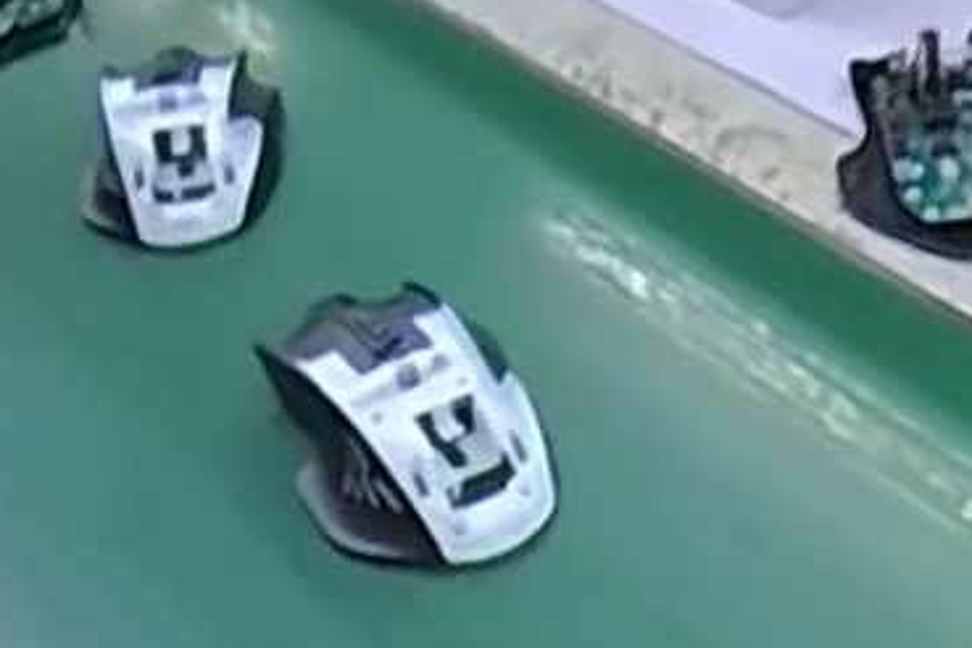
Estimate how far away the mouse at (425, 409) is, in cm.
53.5
